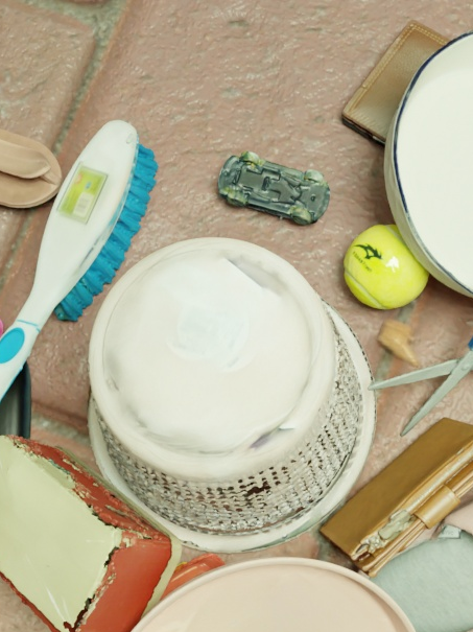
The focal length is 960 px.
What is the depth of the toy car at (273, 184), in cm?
77.1
